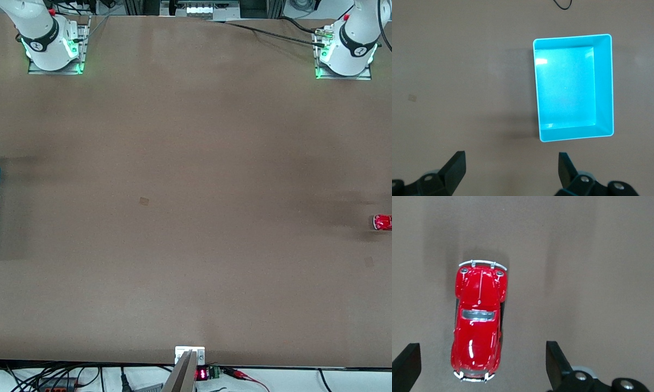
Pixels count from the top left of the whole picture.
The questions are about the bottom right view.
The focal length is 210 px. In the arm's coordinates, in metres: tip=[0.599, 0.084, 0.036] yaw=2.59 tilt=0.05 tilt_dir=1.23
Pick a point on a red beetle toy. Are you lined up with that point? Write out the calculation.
Red beetle toy: pixel (478, 321)
Spot straight below the gripper: (485, 339)
Gap right in the picture ≈ -0.005 m
Gap up in the picture ≈ 0.016 m
Picture right, in the arm's axes = (cos(yaw), sin(yaw)) = (cos(2.59), sin(2.59)) = (-0.852, 0.524)
Picture up, in the arm's axes = (-sin(yaw), cos(yaw)) = (-0.524, -0.852)
Move = gap right × picture right + gap up × picture up = -0.005 × (-0.852, 0.524) + 0.016 × (-0.524, -0.852) = (-0.004, -0.016) m
Goal = tip + move = (0.599, 0.084) + (-0.004, -0.016) = (0.595, 0.068) m
Distance to move = √((-0.004)² + (-0.016)²) = 0.016 m
Lined up (within 0.02 m)? 0.016 < 0.02, so yes
